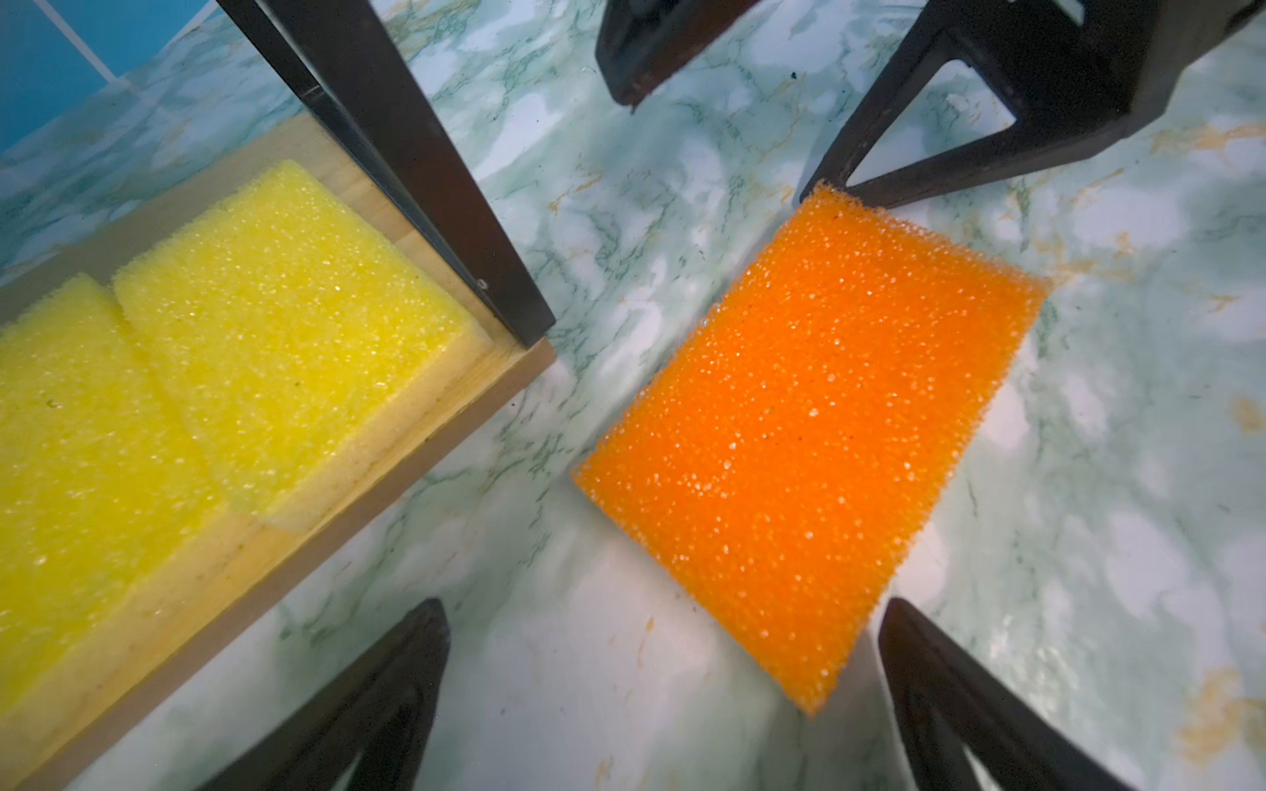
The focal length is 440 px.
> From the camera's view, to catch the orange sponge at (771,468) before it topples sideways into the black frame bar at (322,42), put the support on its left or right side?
left
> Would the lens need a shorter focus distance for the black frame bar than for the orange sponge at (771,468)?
yes
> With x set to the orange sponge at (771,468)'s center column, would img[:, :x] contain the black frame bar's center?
yes
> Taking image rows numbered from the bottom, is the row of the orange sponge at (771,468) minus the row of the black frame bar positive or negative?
negative
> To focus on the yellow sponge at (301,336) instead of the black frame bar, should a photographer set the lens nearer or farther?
farther
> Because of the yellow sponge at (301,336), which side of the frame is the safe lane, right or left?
right
